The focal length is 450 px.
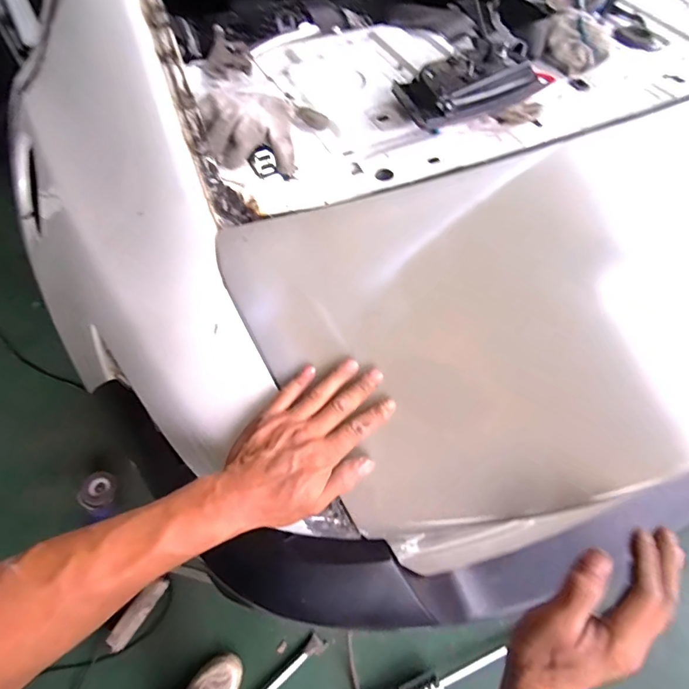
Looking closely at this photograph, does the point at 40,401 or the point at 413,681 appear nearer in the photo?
the point at 413,681

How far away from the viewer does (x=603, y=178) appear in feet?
1.775

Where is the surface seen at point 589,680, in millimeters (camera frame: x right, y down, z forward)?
(172, 236, 316)

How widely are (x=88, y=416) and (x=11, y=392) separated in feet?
1.093

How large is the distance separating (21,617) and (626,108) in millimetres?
931

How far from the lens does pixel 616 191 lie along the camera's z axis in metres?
0.531

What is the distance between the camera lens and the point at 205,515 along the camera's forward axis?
0.360 meters

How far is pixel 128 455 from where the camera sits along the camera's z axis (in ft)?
5.014

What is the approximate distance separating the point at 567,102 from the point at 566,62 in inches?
3.72

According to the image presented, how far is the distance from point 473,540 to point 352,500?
8.76 inches

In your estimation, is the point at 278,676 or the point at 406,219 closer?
the point at 406,219

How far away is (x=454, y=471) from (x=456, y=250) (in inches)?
9.00

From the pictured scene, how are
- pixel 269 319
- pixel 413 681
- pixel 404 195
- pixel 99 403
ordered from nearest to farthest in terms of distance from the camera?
pixel 269 319, pixel 404 195, pixel 413 681, pixel 99 403

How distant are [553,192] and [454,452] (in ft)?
1.066

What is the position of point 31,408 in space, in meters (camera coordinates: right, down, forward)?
(-1.095, 0.223, 1.580)

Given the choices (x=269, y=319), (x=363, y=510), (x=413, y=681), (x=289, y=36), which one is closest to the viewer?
(x=363, y=510)

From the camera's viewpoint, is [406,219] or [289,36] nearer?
[406,219]

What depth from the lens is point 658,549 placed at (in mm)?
343

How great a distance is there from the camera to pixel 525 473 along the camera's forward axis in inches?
16.24

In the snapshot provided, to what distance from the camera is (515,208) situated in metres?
0.505

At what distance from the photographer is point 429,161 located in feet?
1.908

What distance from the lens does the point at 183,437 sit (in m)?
0.488

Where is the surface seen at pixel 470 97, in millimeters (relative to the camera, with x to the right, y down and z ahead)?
(165, -323, 589)
